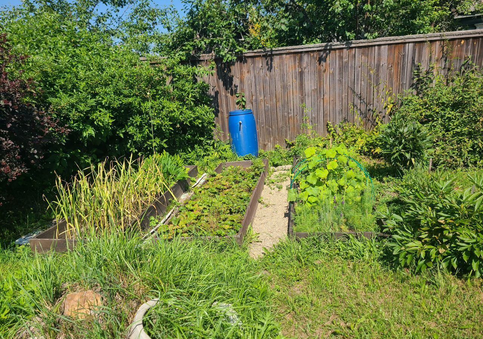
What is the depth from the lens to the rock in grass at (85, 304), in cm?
210.9
